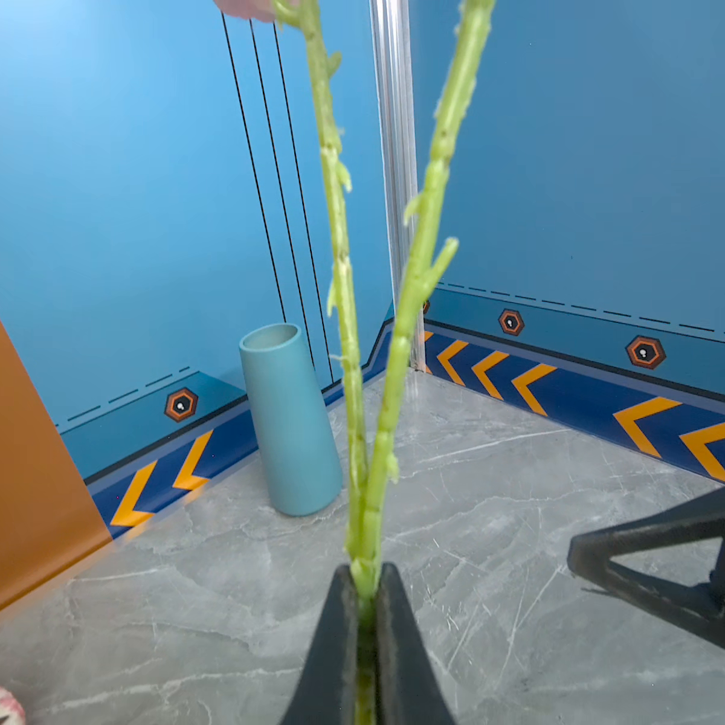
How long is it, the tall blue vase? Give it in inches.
Approximately 8.7 inches
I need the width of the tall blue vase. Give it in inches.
Approximately 3.3 inches
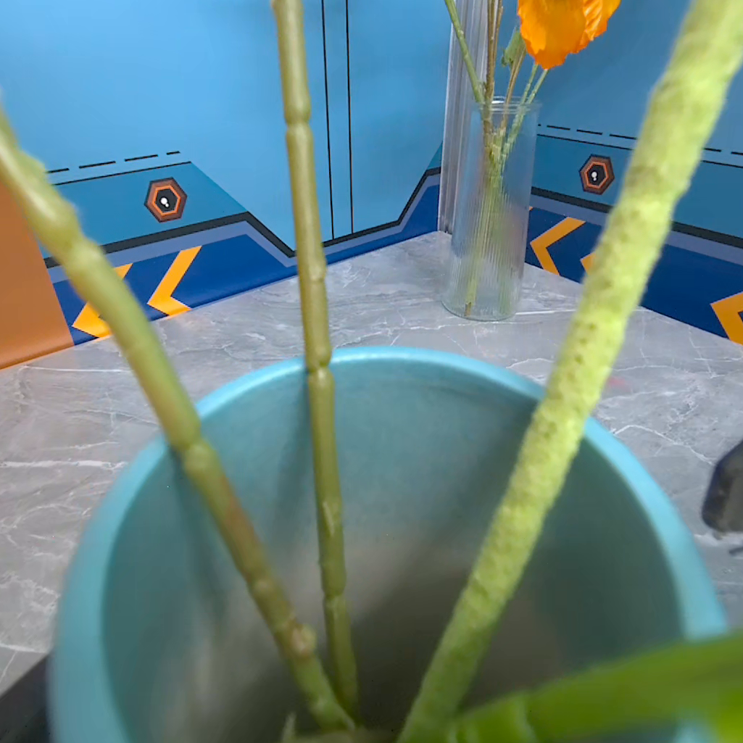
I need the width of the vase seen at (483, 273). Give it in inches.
Approximately 2.9 inches
